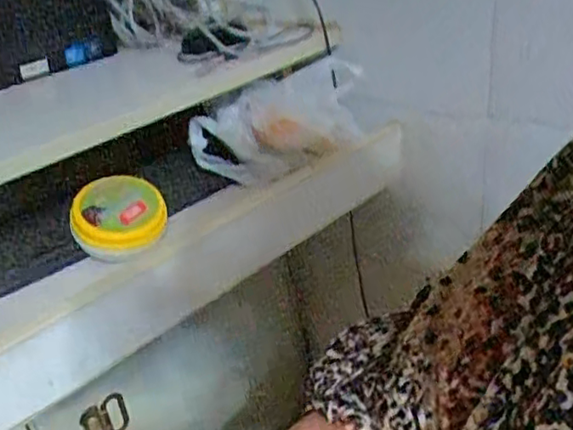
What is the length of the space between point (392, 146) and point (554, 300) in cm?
48.3

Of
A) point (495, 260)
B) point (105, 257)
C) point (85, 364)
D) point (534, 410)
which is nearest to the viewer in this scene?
point (534, 410)

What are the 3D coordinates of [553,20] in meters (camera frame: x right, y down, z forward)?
(0.303, -0.220, 0.689)

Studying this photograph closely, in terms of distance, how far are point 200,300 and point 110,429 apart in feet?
1.18

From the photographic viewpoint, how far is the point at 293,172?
64.2 centimetres

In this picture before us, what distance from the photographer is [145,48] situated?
77.4 centimetres

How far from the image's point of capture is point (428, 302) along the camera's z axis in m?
0.32

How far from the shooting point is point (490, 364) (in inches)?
10.75

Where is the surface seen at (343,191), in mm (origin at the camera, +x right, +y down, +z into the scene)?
(64, -26, 675)

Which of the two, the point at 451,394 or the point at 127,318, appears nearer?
the point at 451,394

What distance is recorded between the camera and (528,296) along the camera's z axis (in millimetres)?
262

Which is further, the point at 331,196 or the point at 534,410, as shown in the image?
the point at 331,196

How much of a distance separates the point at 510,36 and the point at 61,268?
0.54 metres

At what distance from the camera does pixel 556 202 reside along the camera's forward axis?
263 millimetres

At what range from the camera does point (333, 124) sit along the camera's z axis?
2.243ft

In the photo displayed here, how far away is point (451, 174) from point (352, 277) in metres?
0.24

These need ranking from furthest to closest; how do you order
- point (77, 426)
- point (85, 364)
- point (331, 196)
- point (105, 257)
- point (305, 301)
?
point (305, 301) → point (77, 426) → point (331, 196) → point (105, 257) → point (85, 364)

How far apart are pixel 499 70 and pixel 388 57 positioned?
0.13 metres

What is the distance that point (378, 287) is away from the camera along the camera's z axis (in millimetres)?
780

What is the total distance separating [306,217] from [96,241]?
21.1 cm

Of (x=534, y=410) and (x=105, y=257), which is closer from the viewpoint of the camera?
(x=534, y=410)

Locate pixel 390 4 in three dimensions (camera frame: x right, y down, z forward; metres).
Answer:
(0.123, -0.248, 0.717)

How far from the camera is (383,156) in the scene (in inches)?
27.68
